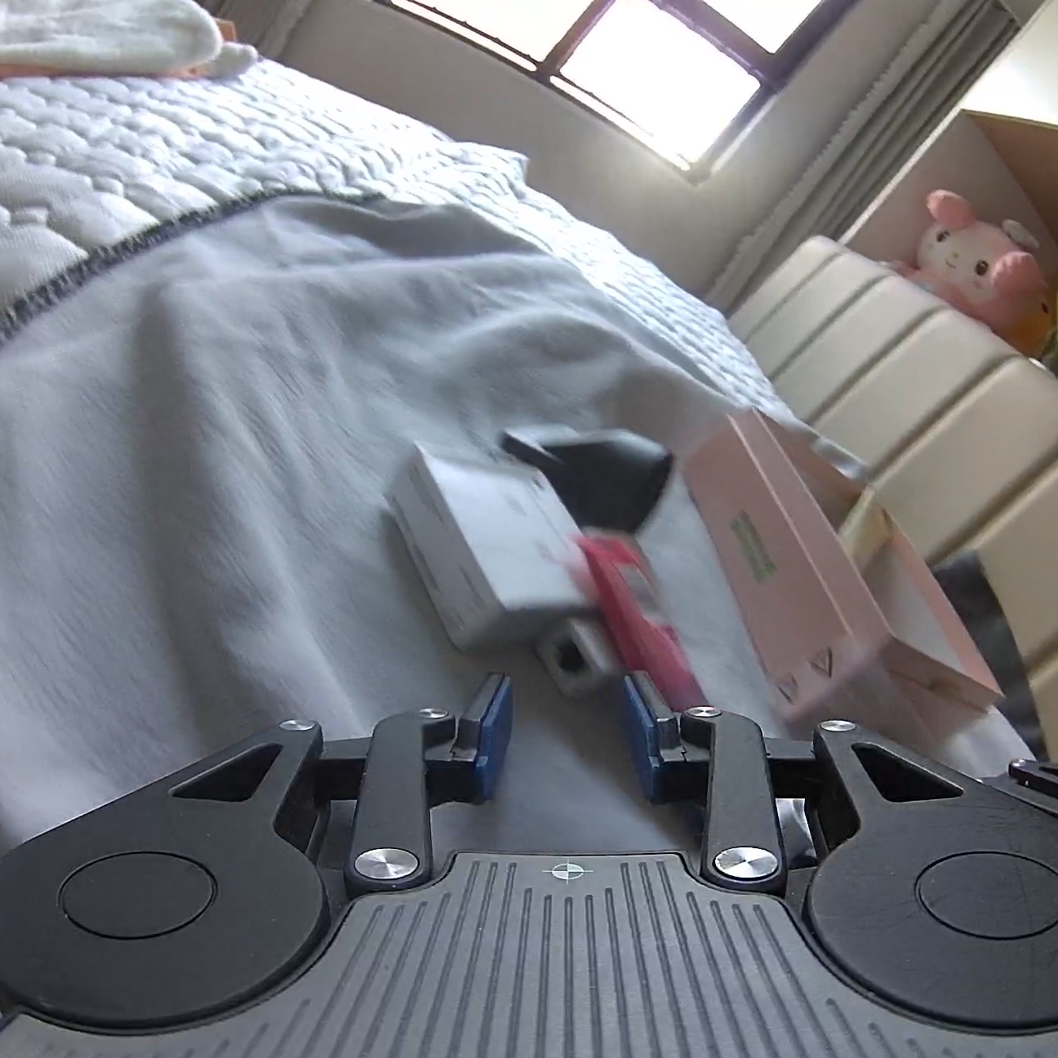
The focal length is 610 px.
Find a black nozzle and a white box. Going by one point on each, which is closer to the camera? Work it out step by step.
Black nozzle: pixel (605, 482), depth ≈ 27.5 cm
White box: pixel (481, 538), depth ≈ 19.1 cm
Compare the depths: 19.1 < 27.5
Closer: white box
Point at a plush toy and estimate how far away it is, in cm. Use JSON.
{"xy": [971, 261], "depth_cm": 103.7}
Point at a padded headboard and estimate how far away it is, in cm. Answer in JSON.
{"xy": [971, 456], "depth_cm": 63.9}
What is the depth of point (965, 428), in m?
0.665
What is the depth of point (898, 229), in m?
1.181
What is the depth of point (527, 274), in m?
0.449
